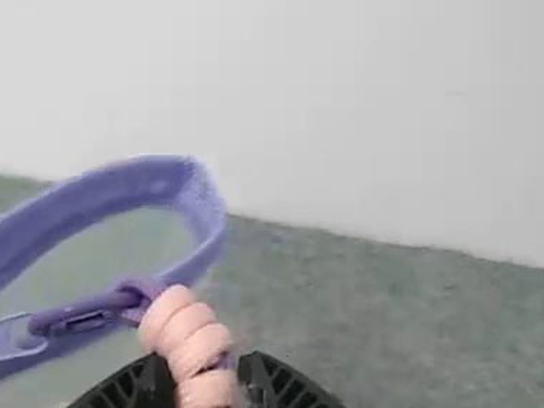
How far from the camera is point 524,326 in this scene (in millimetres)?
433

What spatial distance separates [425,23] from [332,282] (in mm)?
180

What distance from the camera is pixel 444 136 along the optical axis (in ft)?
1.476

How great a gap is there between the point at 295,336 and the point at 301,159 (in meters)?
0.135

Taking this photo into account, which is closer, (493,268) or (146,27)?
(146,27)

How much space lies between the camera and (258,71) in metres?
0.437

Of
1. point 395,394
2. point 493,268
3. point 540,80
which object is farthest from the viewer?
point 493,268

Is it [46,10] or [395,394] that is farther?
[46,10]

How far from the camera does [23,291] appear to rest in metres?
0.409

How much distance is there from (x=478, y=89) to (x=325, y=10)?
0.113 meters

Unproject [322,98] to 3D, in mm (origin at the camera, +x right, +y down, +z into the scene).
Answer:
(34, -72, 443)

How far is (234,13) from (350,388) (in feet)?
0.807

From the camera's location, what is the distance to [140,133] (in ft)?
1.555

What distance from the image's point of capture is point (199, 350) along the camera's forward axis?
4.42 inches

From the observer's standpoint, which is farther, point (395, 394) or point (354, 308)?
point (354, 308)

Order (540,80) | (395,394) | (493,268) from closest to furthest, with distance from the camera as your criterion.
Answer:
1. (395,394)
2. (540,80)
3. (493,268)

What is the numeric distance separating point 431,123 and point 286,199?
11.9 cm

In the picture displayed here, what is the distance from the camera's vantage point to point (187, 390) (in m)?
0.111

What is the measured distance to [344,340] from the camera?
40.7cm

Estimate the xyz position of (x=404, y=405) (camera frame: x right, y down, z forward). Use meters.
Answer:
(0.078, 0.119, 0.372)

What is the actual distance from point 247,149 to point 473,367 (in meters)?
0.216

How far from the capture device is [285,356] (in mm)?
391

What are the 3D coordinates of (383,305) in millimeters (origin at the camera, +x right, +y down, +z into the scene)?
(76, 69, 435)
